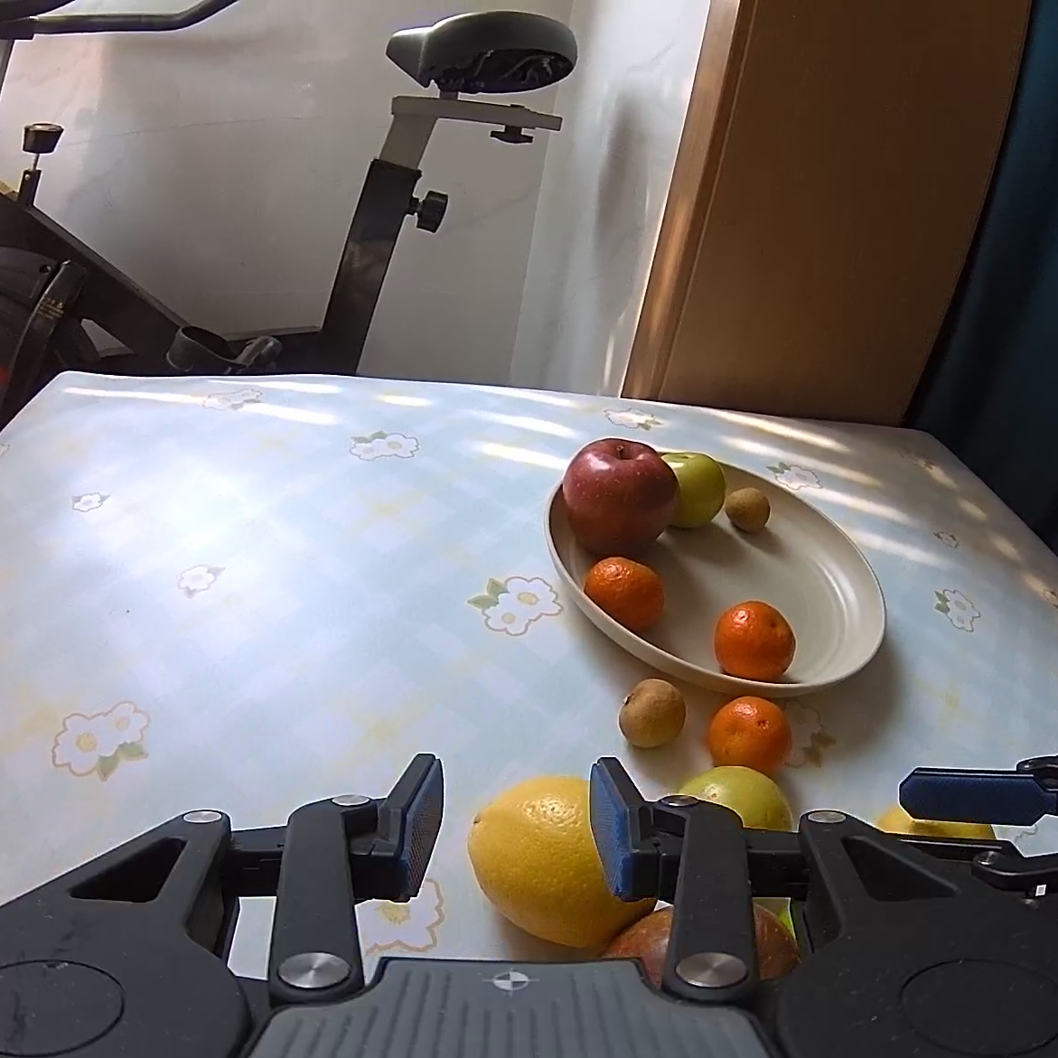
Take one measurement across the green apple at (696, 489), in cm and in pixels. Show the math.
True size: about 4.4 cm
Edges: (691, 452), (701, 525)
Size in the image = sqrt((701 - 691)^2 + (525 - 452)^2) = 74 px
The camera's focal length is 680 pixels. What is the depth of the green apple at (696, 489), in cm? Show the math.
Depth = focal length * true size / size in the image = 680 * 4.4 / 74 = 40.4 cm
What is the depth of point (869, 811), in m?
0.271
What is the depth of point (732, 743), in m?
0.266
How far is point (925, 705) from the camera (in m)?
0.327
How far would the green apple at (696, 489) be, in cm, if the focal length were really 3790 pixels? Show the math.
Depth = focal length * true size / size in the image = 3790 * 4.4 / 74 = 225.4 cm
